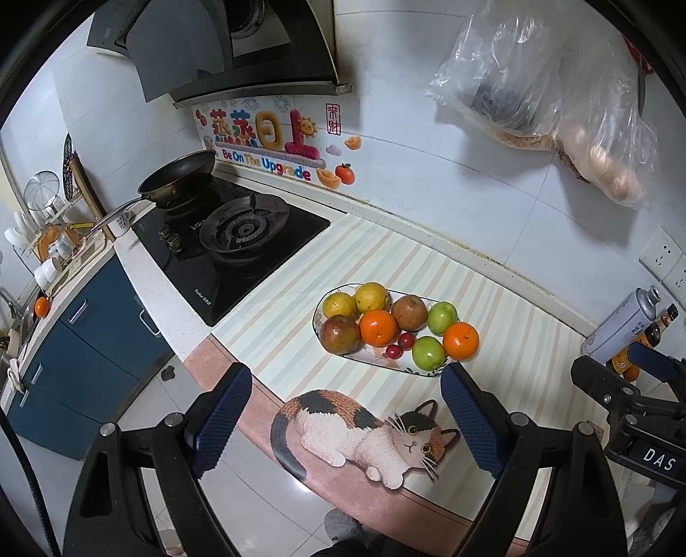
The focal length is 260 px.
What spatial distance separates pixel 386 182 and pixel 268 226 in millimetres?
319

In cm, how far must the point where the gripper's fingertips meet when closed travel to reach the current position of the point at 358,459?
31.6

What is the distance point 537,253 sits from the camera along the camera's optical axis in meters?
0.444

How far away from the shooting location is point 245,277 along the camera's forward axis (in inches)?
22.78

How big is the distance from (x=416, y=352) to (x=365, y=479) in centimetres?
22.3

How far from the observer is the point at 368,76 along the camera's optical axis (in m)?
0.399

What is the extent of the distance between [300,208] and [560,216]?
66.6 cm

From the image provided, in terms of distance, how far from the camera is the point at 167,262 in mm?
623

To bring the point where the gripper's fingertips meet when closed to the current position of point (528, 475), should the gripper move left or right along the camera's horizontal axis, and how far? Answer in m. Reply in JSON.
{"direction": "right", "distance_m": 0.052}

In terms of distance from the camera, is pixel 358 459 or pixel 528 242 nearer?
pixel 358 459

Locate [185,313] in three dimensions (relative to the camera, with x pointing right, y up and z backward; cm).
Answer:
(-36.3, -5.1, -52.1)

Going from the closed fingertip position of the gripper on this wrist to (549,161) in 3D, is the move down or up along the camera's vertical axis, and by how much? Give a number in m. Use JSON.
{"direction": "up", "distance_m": 0.259}

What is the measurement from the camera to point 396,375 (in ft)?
1.430

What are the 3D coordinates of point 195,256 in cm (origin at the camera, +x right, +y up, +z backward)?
(-40.5, 9.3, -62.9)

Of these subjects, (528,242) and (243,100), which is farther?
(243,100)

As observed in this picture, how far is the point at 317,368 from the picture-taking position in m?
0.449

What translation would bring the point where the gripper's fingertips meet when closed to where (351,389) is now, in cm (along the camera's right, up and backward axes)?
(1.2, -13.1, -29.3)

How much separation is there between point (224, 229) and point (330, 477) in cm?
64.5

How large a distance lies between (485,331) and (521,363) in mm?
105

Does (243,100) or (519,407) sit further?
(243,100)

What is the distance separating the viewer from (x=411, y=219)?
2.015 ft

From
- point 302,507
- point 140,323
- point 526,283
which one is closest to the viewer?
point 526,283

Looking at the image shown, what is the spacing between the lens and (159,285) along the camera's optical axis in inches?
22.70

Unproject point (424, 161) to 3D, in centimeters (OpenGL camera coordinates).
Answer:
(16.5, 26.8, -48.1)

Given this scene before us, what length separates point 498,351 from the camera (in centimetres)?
44.9

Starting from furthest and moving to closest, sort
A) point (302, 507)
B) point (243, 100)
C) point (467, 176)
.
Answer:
point (302, 507) > point (243, 100) > point (467, 176)

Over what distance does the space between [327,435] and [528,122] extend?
0.560 metres
